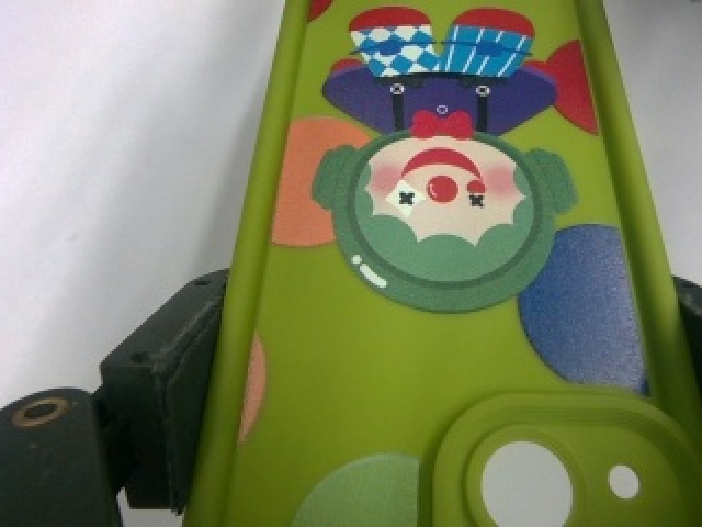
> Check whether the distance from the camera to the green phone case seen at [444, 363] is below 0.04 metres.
Nope.
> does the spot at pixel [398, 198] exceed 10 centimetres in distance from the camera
Nope.
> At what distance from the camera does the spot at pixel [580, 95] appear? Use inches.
Somewhere near 3.4 inches.
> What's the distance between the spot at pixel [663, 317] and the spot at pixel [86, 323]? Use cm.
Estimated: 17.4 centimetres.
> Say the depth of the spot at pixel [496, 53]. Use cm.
I'd estimate 9.2 centimetres.
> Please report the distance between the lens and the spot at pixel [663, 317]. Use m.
Roughly 0.068 metres from the viewpoint.
